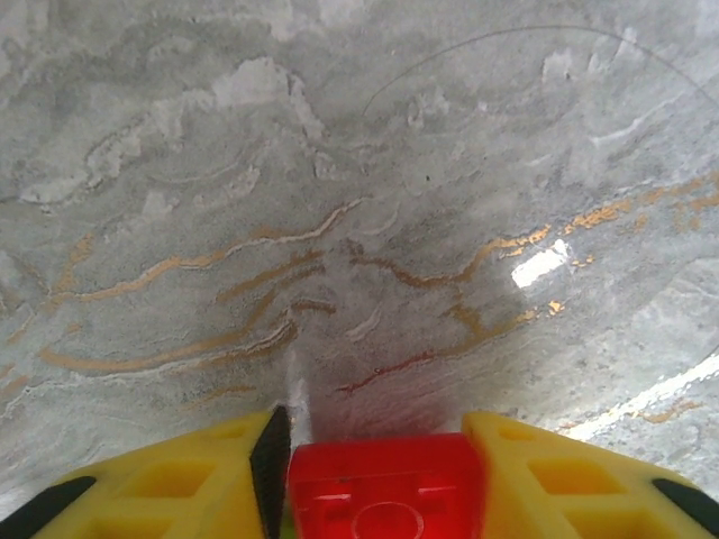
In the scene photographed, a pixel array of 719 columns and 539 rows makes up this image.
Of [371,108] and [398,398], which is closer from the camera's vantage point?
[371,108]

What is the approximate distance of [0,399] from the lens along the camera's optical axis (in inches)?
3.65

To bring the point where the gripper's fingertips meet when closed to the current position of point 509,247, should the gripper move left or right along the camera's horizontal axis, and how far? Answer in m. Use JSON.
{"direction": "right", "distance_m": 0.026}

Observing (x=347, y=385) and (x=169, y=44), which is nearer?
(x=169, y=44)

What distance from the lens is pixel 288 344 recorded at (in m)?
0.09

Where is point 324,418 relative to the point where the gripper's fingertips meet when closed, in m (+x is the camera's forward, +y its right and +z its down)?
(0.003, -0.010, -0.003)

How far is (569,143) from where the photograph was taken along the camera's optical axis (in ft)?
0.25

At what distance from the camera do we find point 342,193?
0.08 m

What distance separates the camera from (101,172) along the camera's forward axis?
77mm

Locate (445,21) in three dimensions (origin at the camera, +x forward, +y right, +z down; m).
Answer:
(0.070, 0.013, -0.040)

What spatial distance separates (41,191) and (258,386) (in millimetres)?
55

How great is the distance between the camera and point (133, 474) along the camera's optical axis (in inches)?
2.53

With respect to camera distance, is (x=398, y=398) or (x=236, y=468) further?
(x=398, y=398)

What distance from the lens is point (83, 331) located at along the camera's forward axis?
0.09 m

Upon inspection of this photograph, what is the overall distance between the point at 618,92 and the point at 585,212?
2.1 centimetres

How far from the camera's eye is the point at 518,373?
9.3 centimetres

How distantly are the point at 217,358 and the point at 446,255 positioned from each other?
0.05 meters

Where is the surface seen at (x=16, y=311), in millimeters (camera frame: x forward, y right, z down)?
(86, -69, 8)

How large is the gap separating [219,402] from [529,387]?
67 mm

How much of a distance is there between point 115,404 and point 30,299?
2.7 cm

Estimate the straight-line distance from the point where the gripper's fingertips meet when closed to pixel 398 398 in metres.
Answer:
0.01

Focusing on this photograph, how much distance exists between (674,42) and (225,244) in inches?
3.32

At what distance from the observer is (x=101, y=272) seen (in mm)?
83

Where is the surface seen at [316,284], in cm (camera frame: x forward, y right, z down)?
(8.5, -0.9, 0.3)
